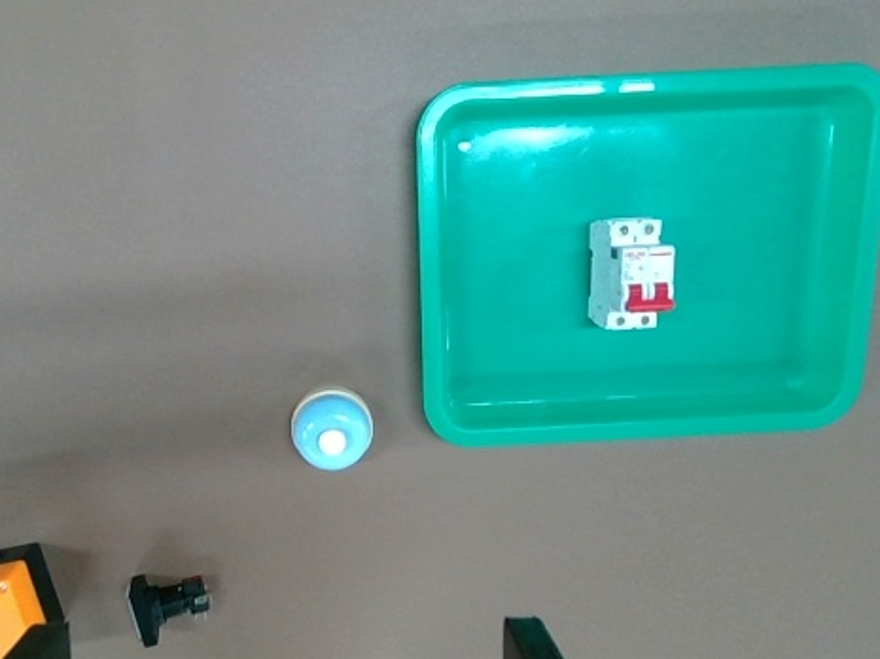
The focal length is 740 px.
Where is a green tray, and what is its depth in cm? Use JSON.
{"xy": [761, 165], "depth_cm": 53.5}
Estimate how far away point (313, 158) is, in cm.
53.7
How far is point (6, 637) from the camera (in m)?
0.56
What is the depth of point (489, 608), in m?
0.62
